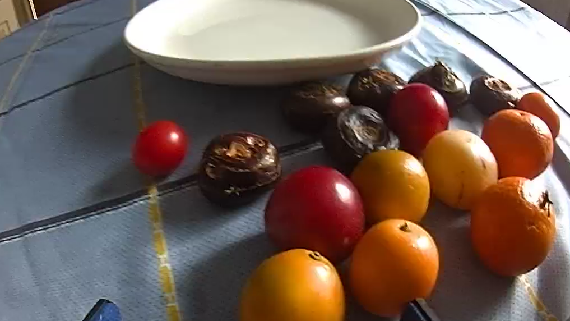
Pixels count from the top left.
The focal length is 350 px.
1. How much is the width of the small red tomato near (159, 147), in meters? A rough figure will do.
Approximately 0.03 m.
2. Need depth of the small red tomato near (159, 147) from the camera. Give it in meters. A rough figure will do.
Depth: 0.18 m.
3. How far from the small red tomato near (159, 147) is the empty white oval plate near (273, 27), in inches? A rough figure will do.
Approximately 7 in.
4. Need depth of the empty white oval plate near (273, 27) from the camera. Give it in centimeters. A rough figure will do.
Estimated at 29 cm.
